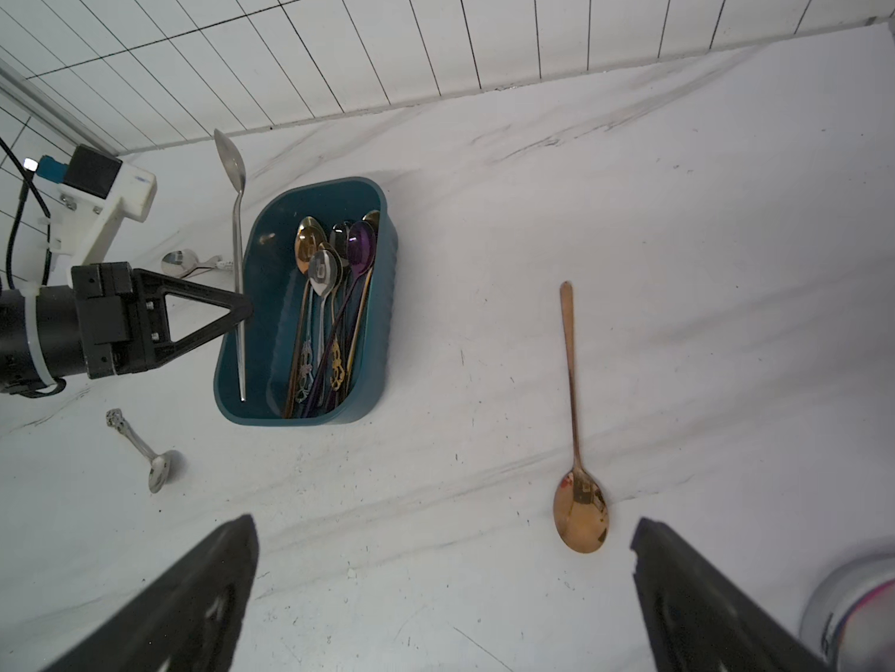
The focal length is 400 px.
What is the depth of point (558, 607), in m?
0.293
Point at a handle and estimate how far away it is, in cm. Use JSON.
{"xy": [566, 285], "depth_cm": 37.9}
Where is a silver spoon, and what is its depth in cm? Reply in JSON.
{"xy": [160, 460], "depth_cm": 43.6}
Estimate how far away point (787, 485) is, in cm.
27.9
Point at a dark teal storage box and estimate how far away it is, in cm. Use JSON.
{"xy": [342, 199], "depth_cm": 44.8}
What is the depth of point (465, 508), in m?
0.336
